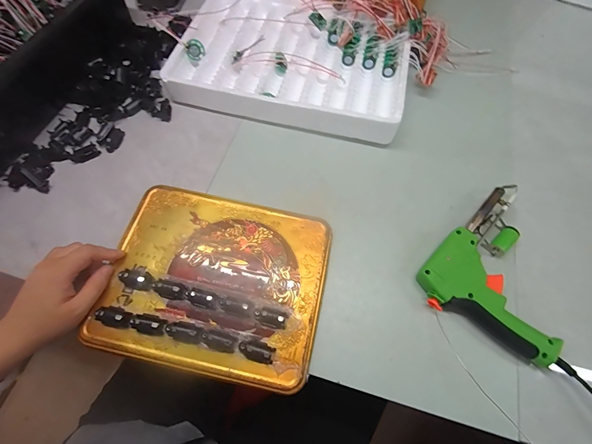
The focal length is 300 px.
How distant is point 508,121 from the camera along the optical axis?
0.469m

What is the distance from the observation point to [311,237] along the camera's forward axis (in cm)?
35.8

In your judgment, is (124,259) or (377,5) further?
(377,5)

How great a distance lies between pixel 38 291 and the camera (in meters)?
0.283

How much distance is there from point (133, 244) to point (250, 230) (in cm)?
13.5

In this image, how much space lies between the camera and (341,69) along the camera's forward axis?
1.559 feet

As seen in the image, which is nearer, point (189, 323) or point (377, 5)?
point (189, 323)

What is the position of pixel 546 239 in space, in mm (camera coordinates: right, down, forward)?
(331, 23, 395)

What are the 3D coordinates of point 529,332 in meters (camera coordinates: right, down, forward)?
(0.242, 0.114, 0.308)

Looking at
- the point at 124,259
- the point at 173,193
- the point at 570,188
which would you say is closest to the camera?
the point at 124,259

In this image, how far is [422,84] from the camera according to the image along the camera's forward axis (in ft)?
1.515

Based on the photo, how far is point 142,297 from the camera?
32.1cm

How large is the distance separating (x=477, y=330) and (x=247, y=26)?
0.551 meters

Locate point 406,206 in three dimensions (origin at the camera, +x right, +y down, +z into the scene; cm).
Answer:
(14.6, -2.1, 39.3)

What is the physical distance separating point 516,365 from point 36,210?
0.590 meters

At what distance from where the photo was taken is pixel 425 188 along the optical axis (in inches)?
16.03

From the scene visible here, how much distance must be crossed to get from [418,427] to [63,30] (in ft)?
3.884

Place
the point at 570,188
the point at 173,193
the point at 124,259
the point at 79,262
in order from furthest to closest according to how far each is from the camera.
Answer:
the point at 570,188, the point at 173,193, the point at 124,259, the point at 79,262

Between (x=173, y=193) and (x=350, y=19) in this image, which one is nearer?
(x=173, y=193)

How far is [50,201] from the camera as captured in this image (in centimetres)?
38.4

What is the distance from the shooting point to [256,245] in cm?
35.0

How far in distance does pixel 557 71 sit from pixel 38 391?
4.314 feet

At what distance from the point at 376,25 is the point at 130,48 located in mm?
405
